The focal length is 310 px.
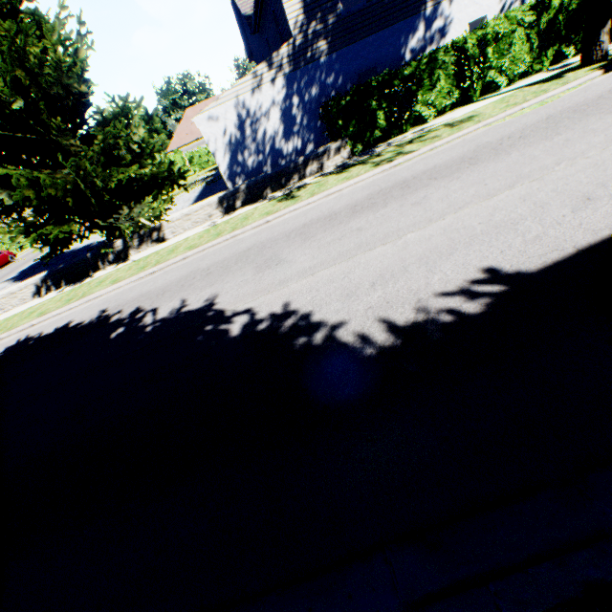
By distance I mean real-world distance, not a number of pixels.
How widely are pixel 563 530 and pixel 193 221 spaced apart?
12304mm

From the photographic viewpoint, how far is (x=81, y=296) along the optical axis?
384 inches

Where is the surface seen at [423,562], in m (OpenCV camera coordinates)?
(0.73, 1.60, 1.91)

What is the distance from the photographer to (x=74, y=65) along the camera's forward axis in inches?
362

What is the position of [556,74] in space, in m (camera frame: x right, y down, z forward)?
(8.41, -7.80, 10.30)

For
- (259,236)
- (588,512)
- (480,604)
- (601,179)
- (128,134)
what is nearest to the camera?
(480,604)

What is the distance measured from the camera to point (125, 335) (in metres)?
6.34

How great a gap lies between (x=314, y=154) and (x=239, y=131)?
14.8 feet

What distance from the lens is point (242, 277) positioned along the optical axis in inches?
256

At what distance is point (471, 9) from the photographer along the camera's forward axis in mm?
12703

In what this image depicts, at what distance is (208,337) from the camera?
5027 millimetres

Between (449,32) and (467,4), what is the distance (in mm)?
1063

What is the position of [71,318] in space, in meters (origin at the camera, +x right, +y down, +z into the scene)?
(-6.66, 0.37, 8.69)

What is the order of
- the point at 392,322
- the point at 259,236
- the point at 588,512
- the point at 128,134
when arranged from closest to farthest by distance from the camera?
the point at 588,512, the point at 392,322, the point at 259,236, the point at 128,134

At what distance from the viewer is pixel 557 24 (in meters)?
10.7

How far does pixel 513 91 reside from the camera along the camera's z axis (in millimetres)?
10570

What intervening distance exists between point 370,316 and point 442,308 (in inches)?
33.6

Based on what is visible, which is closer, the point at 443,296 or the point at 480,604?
the point at 480,604

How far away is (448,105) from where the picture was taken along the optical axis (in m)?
11.7

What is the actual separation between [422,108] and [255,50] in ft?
66.4

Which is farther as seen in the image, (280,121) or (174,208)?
(174,208)

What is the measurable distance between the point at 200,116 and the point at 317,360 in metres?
13.5
